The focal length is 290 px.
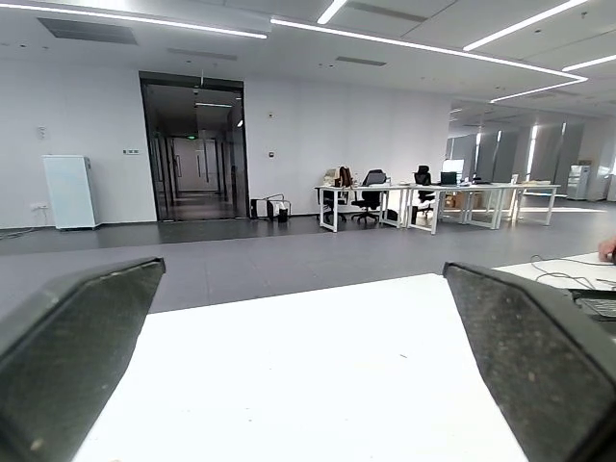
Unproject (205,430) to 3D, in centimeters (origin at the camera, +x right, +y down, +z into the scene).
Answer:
(-8.4, 15.1, 24.3)

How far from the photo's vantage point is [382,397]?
0.28 m

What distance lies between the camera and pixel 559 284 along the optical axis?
586mm

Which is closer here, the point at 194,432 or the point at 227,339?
the point at 194,432

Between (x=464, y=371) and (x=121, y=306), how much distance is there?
34.4 cm

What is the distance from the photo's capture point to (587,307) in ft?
1.46

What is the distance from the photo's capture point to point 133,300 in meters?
0.08

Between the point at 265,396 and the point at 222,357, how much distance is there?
3.28 inches

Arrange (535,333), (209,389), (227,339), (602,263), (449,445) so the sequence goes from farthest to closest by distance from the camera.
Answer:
1. (602,263)
2. (227,339)
3. (209,389)
4. (449,445)
5. (535,333)

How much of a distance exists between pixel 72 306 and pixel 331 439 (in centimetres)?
23.5

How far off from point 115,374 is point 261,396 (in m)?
0.23

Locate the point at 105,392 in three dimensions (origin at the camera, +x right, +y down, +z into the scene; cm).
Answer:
(-4.9, 3.5, 7.1)

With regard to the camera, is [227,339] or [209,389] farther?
[227,339]

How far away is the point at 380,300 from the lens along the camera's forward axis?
481 millimetres

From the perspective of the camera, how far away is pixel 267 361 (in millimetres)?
331

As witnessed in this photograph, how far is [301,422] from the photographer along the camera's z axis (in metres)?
0.25

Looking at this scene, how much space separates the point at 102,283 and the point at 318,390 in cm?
26.1

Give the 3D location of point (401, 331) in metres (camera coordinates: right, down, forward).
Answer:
(0.128, 0.112, 0.393)

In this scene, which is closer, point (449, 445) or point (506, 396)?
point (506, 396)

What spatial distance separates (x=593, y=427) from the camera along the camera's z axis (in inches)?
1.80

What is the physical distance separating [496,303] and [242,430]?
0.791ft

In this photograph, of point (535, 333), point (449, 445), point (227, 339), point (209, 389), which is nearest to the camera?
point (535, 333)

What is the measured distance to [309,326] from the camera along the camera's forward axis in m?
0.40
